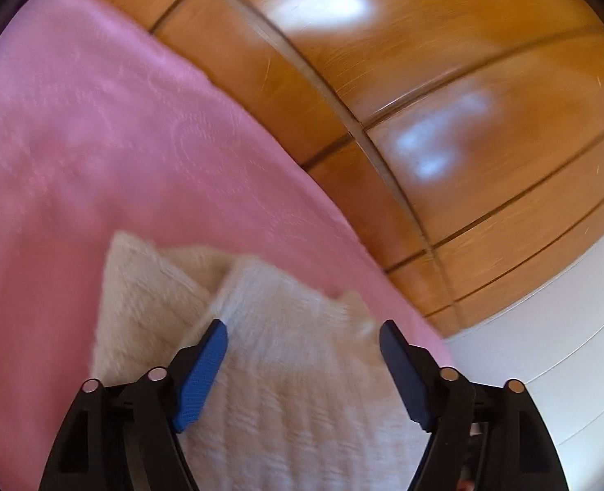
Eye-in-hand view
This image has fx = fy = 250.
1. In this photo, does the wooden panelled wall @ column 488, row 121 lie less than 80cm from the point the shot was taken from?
yes
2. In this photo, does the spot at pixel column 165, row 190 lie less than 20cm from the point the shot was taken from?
yes
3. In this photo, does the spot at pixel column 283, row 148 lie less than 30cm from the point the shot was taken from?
no
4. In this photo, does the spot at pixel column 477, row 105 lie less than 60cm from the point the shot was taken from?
yes
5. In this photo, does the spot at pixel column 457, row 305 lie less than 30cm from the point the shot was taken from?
no
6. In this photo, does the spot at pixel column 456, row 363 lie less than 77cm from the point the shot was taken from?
no
